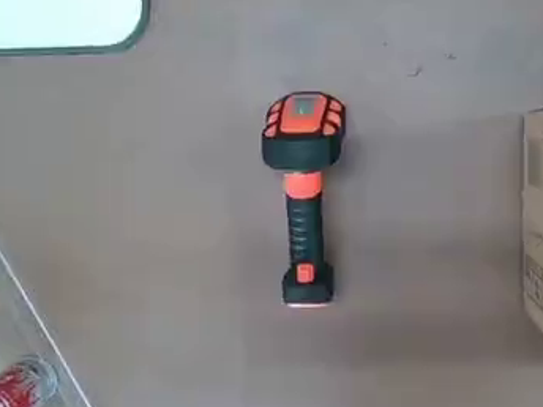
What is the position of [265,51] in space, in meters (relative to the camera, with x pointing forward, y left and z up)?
(0.605, 0.003, 0.146)

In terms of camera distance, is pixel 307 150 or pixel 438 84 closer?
pixel 307 150

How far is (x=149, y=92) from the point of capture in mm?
631

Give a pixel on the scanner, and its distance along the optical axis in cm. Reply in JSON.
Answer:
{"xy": [300, 196], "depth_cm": 55.7}

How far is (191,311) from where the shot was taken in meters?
0.654

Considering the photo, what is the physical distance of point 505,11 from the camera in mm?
562

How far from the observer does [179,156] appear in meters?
0.634

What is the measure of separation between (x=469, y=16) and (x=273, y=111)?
20.5 cm

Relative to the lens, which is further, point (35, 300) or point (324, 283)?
point (35, 300)

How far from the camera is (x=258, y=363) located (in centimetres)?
65.0

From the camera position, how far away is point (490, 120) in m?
0.575

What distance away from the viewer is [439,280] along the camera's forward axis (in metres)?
0.603

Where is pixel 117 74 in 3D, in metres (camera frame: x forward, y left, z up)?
(0.635, 0.148, 0.125)

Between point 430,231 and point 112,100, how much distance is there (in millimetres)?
342

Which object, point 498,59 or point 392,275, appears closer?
point 498,59

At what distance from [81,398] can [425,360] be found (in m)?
0.381

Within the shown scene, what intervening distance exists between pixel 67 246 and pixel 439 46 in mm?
430

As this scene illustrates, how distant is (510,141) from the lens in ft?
1.882
